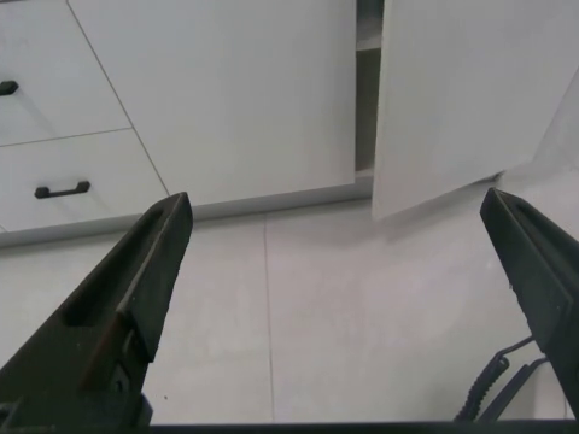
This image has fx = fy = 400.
- Who's farther from the camera here, the point at (355,65) or the point at (228,244)?
- The more distant is the point at (228,244).
- Which one's nearer, the point at (244,340) or the point at (99,92)?
- The point at (99,92), by the look of it.
- How far is the point at (322,226) from me, looking through this camera (metres)?
- 0.923m, roughly.
- How far is the point at (299,254) from me, looking through this camera (metres)?
- About 0.879m from the camera.
- What's the depth of the point at (276,181) in this frame (metres)?
- It's 0.822m away.
- Distance, the point at (244,340) to the point at (276,181) (metres)?
- ~0.325m
- The point at (322,226) from the point at (355,65), distance (metres)?
- Around 0.392m, point to point.
